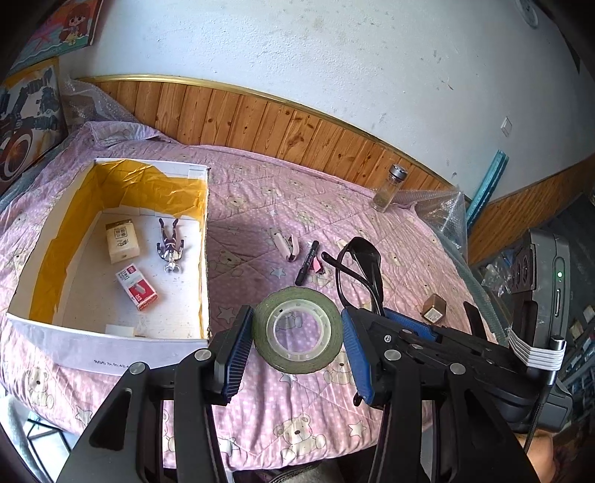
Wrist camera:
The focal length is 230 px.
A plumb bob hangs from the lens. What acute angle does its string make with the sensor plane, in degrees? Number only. 37
